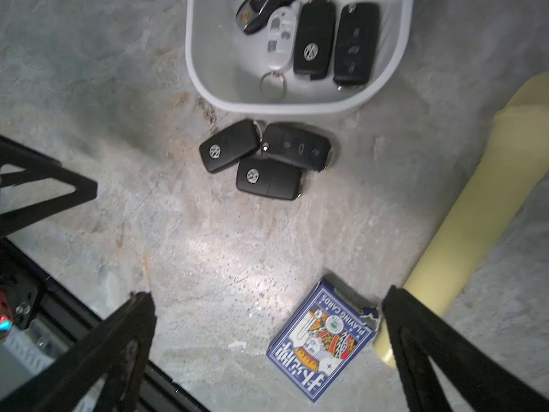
### What's the depth of the storage box located at column 228, row 71 in this frame?
Along the camera's viewing axis, the storage box located at column 228, row 71 is 25 centimetres out.

### What's the depth of the surface at column 348, row 31 in this frame?
Along the camera's viewing axis, the surface at column 348, row 31 is 22 centimetres out.

### What's the depth of the surface at column 22, row 133 in this frame?
Along the camera's viewing axis, the surface at column 22, row 133 is 32 centimetres out.

